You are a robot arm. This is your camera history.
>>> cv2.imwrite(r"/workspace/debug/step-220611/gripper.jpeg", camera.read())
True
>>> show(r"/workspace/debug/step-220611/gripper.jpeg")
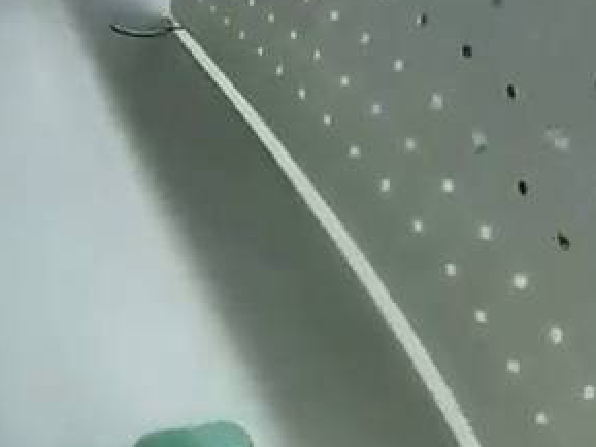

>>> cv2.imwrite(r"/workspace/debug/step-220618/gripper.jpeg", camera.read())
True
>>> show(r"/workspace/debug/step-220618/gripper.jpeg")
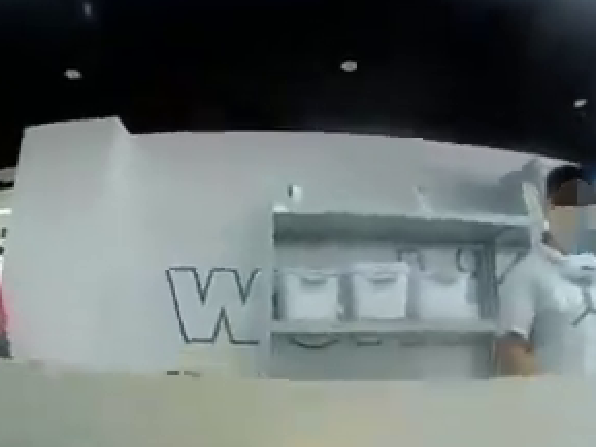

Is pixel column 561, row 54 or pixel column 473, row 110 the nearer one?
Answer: Pixel column 561, row 54.
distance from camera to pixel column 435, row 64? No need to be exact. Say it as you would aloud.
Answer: Two hundred forty centimetres.
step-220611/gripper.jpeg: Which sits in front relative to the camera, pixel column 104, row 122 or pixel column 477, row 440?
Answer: Pixel column 477, row 440.
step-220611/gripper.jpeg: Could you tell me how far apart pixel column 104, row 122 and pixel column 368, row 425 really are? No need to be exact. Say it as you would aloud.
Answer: Twenty-three centimetres.
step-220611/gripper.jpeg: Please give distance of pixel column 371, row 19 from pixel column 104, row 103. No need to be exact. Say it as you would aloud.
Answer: Eighteen centimetres.
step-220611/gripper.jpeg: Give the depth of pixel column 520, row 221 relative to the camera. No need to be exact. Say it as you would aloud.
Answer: Fifteen centimetres.
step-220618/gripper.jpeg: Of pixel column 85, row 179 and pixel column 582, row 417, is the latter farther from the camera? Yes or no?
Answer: No.
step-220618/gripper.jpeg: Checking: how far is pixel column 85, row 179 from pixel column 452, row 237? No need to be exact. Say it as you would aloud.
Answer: Two hundred thirty-three centimetres.
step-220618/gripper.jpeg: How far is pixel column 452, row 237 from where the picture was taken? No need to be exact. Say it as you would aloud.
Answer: Two hundred fifty-seven centimetres.
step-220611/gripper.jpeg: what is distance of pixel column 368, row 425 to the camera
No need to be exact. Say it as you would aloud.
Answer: Seventeen centimetres.
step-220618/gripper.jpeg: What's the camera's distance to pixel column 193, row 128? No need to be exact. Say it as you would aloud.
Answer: Two hundred ninety-one centimetres.
